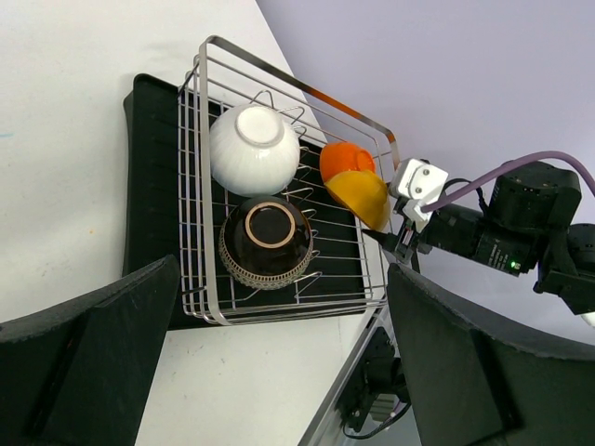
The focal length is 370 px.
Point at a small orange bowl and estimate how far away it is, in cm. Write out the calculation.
Pixel: (339, 157)
Edges: (319, 164), (370, 154)
Size in pixels = sqrt((370 - 319)^2 + (164 - 154)^2) = 52 px
True size: about 9.3 cm
Depth = focal length * true size / size in pixels = 370 * 9.3 / 52 = 66.2 cm
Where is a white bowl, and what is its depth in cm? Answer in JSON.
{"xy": [255, 144], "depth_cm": 39.8}
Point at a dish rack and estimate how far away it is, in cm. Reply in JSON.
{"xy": [339, 283], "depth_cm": 60.0}
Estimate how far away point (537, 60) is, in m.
0.560
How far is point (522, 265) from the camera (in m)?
0.372
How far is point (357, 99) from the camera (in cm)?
73.9
